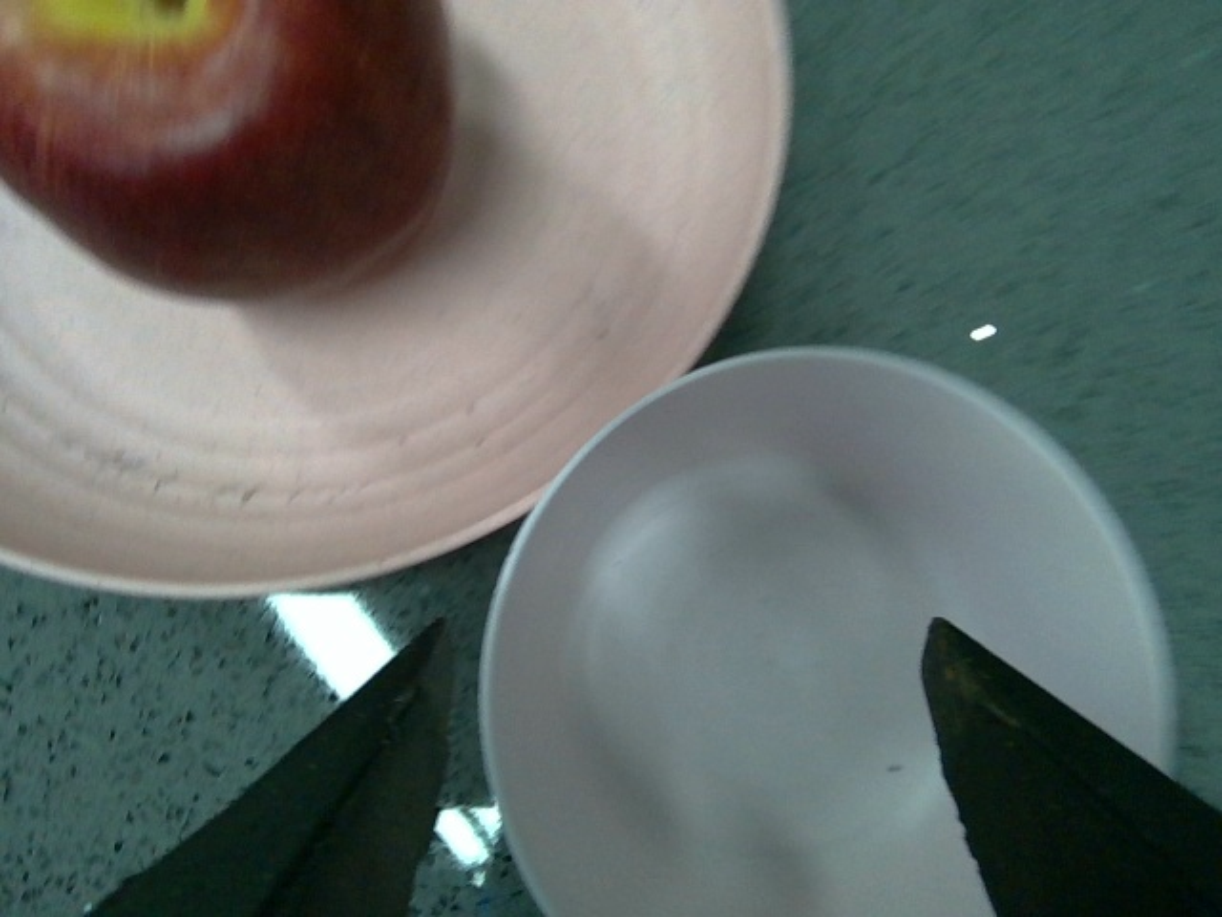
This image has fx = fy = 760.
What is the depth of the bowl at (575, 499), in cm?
12.8
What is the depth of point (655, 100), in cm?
18.5
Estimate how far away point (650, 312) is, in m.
0.17
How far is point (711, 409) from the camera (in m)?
0.14
